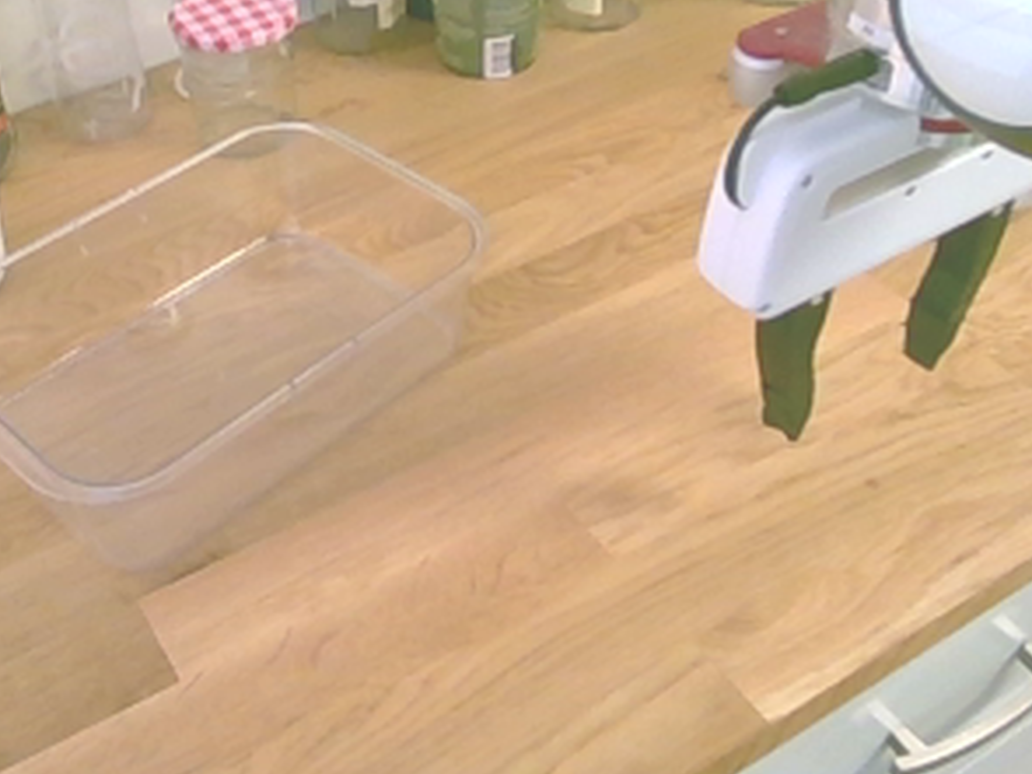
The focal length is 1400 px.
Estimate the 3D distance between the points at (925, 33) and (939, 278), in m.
0.276
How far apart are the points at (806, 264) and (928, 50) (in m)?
0.157
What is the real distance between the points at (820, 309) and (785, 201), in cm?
8.3
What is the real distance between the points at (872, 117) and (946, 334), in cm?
17.4
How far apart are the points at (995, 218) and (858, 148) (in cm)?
13.2
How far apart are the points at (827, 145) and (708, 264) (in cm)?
6.8
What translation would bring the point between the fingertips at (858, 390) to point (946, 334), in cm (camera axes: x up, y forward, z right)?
2.6, -0.4, 3.8
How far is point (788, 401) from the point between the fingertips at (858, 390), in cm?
5.6
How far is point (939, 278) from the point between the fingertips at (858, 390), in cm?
6.2
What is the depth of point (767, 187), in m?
0.507
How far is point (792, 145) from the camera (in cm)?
50.4
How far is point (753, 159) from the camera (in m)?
0.508
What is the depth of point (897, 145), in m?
0.524
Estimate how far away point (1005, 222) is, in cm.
60.8
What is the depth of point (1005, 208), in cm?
60.2
